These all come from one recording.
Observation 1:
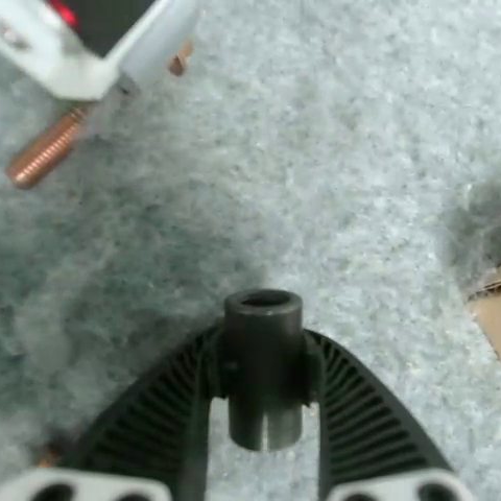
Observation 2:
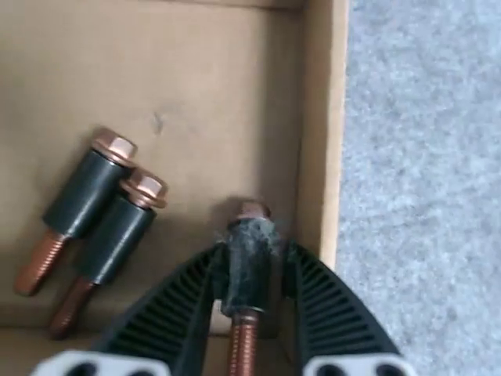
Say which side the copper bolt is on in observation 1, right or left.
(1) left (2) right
(1)
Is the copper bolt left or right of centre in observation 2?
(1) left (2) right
(1)
